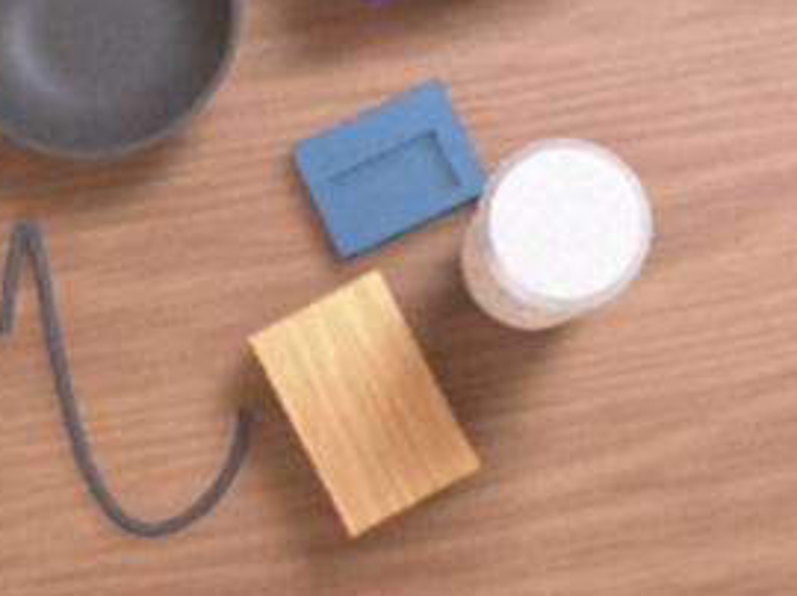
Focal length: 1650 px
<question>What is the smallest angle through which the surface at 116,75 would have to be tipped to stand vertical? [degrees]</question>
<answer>90</answer>
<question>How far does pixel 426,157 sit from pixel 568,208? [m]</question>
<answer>0.139</answer>
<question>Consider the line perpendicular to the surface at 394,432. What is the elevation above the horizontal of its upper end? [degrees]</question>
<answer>90</answer>
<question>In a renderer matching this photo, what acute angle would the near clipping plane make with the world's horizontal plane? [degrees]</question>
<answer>3</answer>
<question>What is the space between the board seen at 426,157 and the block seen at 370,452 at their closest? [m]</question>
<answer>0.011</answer>
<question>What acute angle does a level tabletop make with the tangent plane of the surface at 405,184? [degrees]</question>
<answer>0</answer>
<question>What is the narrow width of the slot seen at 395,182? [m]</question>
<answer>0.024</answer>
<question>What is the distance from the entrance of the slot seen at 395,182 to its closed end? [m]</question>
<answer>0.004</answer>
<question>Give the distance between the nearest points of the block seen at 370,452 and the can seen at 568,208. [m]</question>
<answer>0.028</answer>
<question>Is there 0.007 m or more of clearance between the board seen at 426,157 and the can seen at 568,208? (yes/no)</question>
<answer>no</answer>
